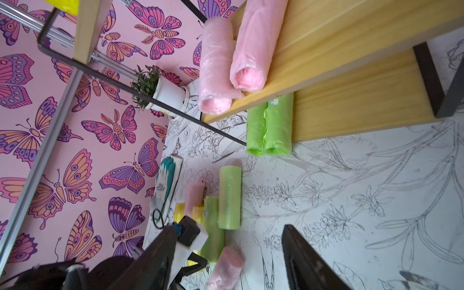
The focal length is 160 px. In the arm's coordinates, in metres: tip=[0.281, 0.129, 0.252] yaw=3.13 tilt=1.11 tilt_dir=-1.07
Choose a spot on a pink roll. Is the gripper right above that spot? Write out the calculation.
Pink roll: pixel (263, 15)
Going straight down, the gripper lands at: (341, 228)
Offset right in the picture ≈ 0.027 m, ignoring height (the point only appears left of the landing spot because of the viewpoint)
Offset up in the picture ≈ 0.199 m
Picture right, in the arm's axes = (cos(yaw), sin(yaw)) = (cos(3.13), sin(3.13)) = (-1.000, 0.012)
Picture up, in the arm's axes = (-sin(yaw), cos(yaw)) = (-0.012, -1.000)
Move = offset right × picture right + offset up × picture up = 0.027 × (-1.000, 0.012) + 0.199 × (-0.012, -1.000) = (-0.029, -0.199) m
New position = tip + move = (0.281, 0.129) + (-0.029, -0.199) = (0.252, -0.070) m
Length of the move = √((-0.029)² + (-0.199)²) = 0.201 m
Lined up (within 0.02 m)? 0.201 ≥ 0.02, so no
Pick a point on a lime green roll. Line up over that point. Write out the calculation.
Lime green roll: pixel (213, 247)
Going straight down, the gripper lands at: (341, 228)
Offset right in the picture ≈ -0.254 m
Offset up in the picture ≈ -0.041 m
Picture right, in the arm's axes = (cos(yaw), sin(yaw)) = (cos(3.13), sin(3.13)) = (-1.000, 0.012)
Picture up, in the arm's axes = (-sin(yaw), cos(yaw)) = (-0.012, -1.000)
Move = offset right × picture right + offset up × picture up = -0.254 × (-1.000, 0.012) + (-0.041) × (-0.012, -1.000) = (0.254, 0.038) m
New position = tip + move = (0.281, 0.129) + (0.254, 0.038) = (0.535, 0.167) m
Length of the move = √(0.254² + 0.038²) = 0.257 m
Already lined up (within 0.02 m)? 0.257 ≥ 0.02, so no
